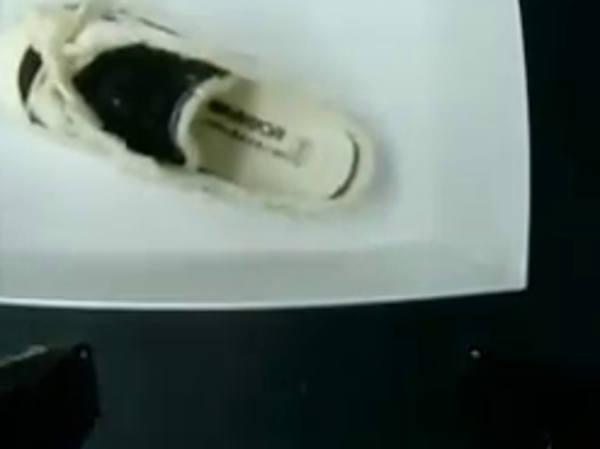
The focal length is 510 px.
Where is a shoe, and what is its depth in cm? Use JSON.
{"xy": [108, 81], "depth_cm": 28.1}
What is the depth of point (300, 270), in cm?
28.1
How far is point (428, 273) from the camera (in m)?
0.254
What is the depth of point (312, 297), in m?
0.216
